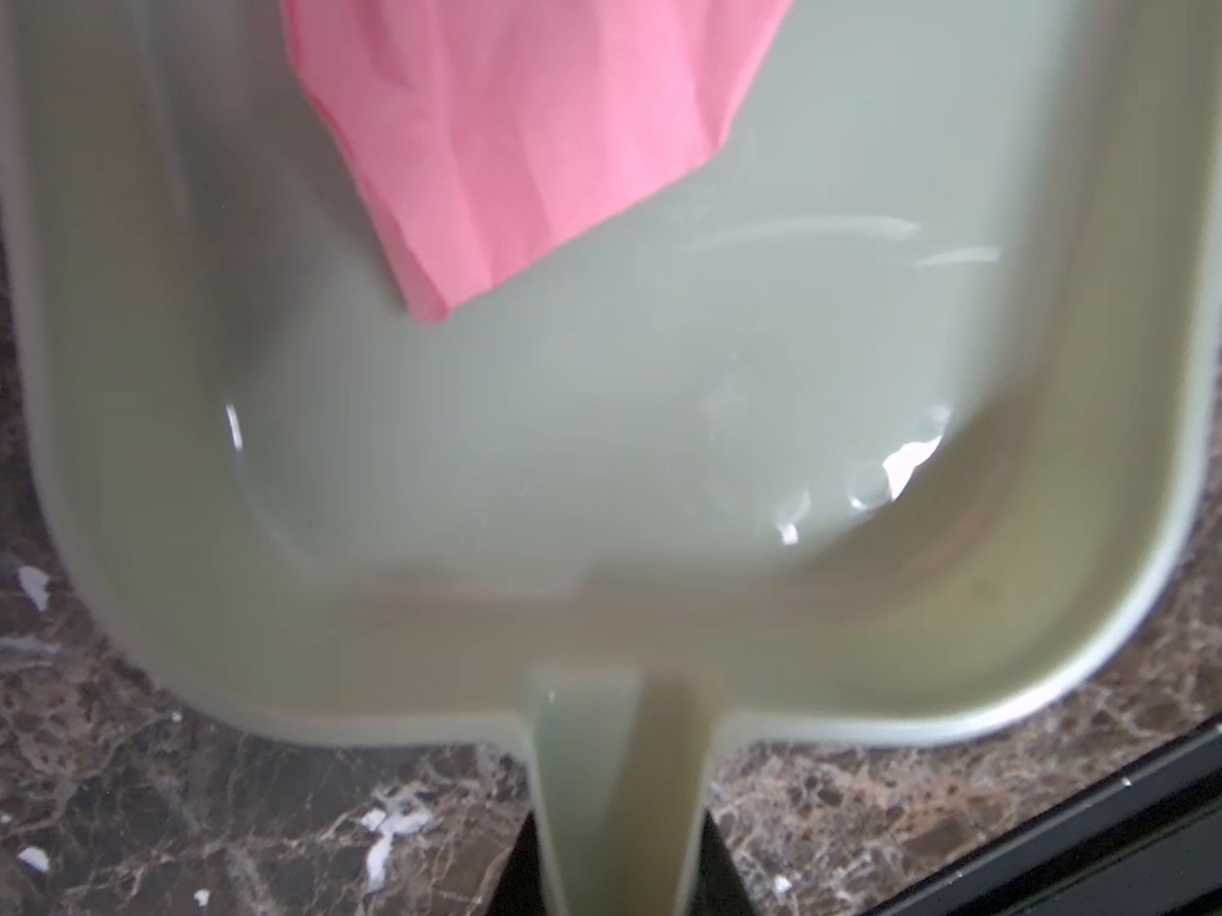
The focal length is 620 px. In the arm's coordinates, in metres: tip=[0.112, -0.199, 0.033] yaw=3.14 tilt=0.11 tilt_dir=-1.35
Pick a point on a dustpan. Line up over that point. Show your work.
Dustpan: pixel (738, 400)
Going straight down, the gripper lands at: (616, 713)
Error right in the picture ≈ 0.018 m
Error up in the picture ≈ 0.060 m
Picture right, in the arm's axes = (cos(yaw), sin(yaw)) = (cos(3.14), sin(3.14)) = (-1.000, 0.002)
Picture up, in the arm's axes = (-sin(yaw), cos(yaw)) = (-0.002, -1.000)
Move = error right · picture right + error up · picture up = 0.018 · (-1.000, 0.002) + 0.060 · (-0.002, -1.000) = (-0.018, -0.060) m
Target = tip + move = (0.112, -0.199) + (-0.018, -0.060) = (0.094, -0.259) m
Distance to move = √((-0.018)² + (-0.060)²) = 0.063 m
Lined up before moving (within 0.02 m)? 0.063 ≥ 0.02, so no
